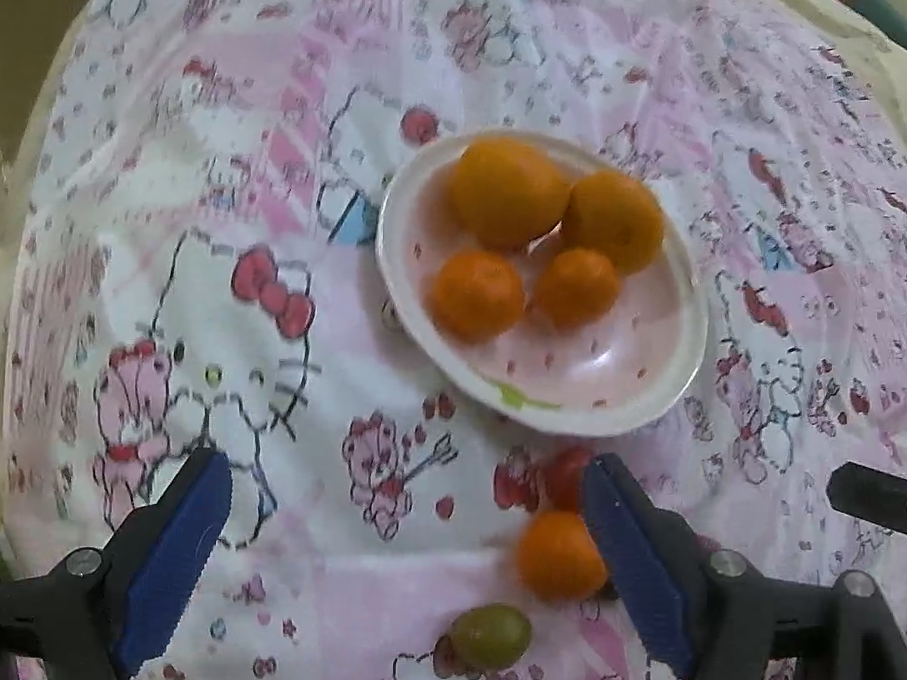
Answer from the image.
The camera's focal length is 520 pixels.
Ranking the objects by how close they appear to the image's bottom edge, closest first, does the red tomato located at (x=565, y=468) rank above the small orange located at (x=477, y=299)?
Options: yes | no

yes

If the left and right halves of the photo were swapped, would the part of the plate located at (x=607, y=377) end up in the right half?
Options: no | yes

no

